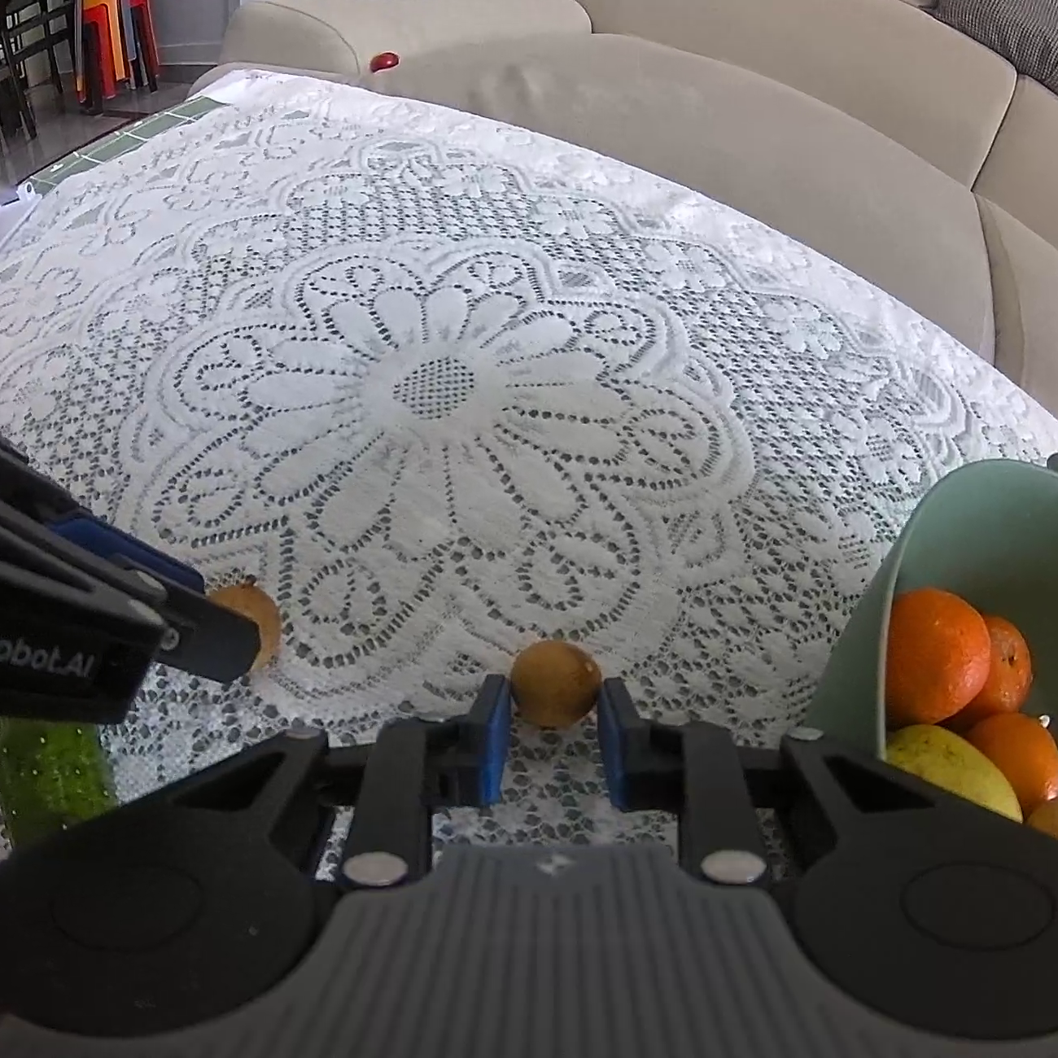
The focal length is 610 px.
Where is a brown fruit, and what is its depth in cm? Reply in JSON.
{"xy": [553, 674], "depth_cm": 14.6}
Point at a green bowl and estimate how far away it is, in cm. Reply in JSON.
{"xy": [1023, 541], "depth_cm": 16.7}
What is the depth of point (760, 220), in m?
0.405
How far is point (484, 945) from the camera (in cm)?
4.5
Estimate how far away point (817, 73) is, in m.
0.736
